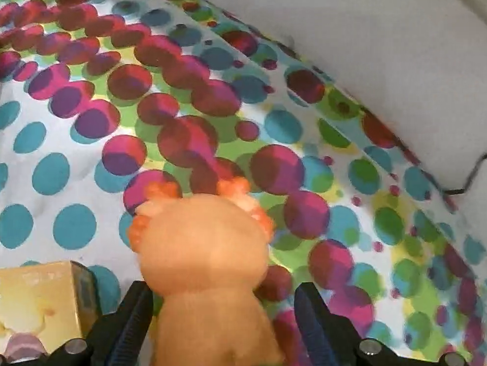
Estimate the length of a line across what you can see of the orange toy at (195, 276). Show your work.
Real span ≈ 4.5 cm
Opposite edges: (145, 282), (266, 270)
Span in the image = sqrt((266 - 145)^2 + (282 - 270)^2) = 122 px
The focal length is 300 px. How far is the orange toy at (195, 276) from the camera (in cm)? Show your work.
Depth = focal length * real span / span in the image = 300 * 4.5 / 122 = 11.1 cm
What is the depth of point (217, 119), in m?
0.174
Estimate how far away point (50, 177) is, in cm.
14.8
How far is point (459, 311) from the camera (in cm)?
14.9
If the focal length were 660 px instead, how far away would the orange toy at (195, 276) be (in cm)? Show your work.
Depth = focal length * real span / span in the image = 660 * 4.5 / 122 = 24.3 cm
